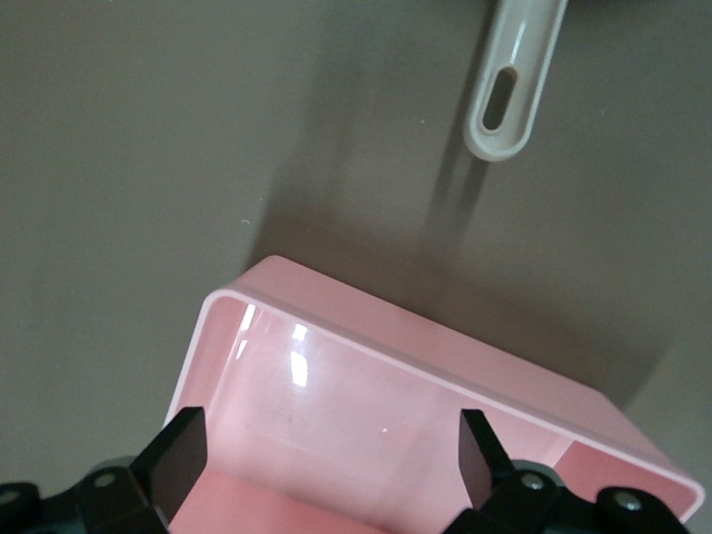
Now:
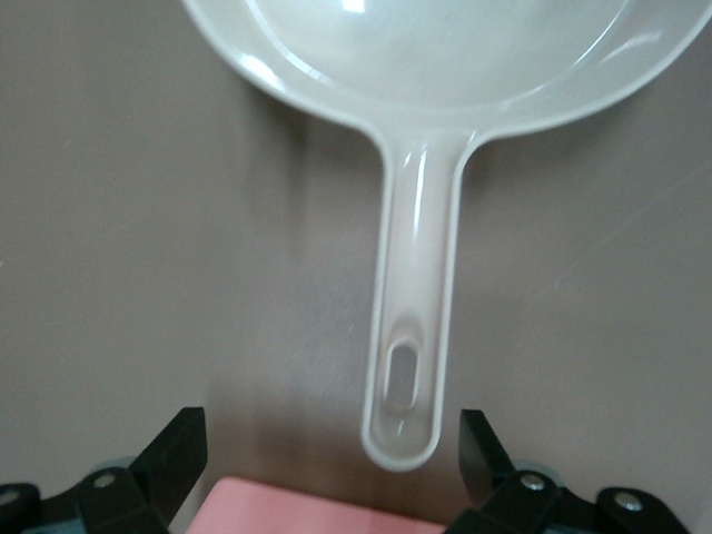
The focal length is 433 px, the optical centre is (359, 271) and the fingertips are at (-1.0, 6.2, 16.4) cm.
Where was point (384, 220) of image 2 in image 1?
out of view
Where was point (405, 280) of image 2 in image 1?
[519, 27]
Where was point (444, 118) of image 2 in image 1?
out of view
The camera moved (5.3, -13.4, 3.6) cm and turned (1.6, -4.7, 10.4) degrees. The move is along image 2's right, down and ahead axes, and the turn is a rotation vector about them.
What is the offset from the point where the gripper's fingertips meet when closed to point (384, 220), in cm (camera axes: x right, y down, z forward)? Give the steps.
In image 1: out of view, so can't triangulate
Estimated depth ~ 17.4 cm
Right of the camera = (x - centre x) * depth / focal length = (384 - 359) * 17.4 / 433 = 1.0 cm
Down from the camera = (y - centre y) * depth / focal length = (220 - 271) * 17.4 / 433 = -2.0 cm
From the fingertips = (right, down, depth) - fingertips = (1.0, -2.0, 17.4) - (-1.0, 6.2, 16.4) = (2.0, -8.2, 1.0) cm
If I closed now, would that point be between the fingertips? no
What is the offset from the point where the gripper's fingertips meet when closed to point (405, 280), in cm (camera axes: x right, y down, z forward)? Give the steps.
In image 1: (519, 27)
Lens distortion: small
Corrected for the turn = (519, 27) rotated by (-1.6, 4.7, -10.4) degrees = (510, 7)
Parallax in y = 7 - 280 = -273 px
Pixels from centre = 7 - 271 = -264 px
Depth = (focal length * move down - pixels from centre * move ahead) / parallax = (433 * (-13.4) - (-264) * 3.6) / (-273) = (-5802.2 - (-950.4)) / (-273) = -4851.8 / (-273) = 17.8 cm
Right of the camera = (x - centre x) * depth / focal length = (405 - 359) * 17.8 / 433 = 1.9 cm
Down from the camera = (y - centre y) * depth / focal length = (280 - 271) * 17.8 / 433 = 0.4 cm
From the fingertips = (right, down, depth) - fingertips = (1.9, 0.4, 17.8) - (-1.0, 6.2, 16.4) = (2.9, -5.8, 1.4) cm
If I closed now, would that point be between the fingertips? no
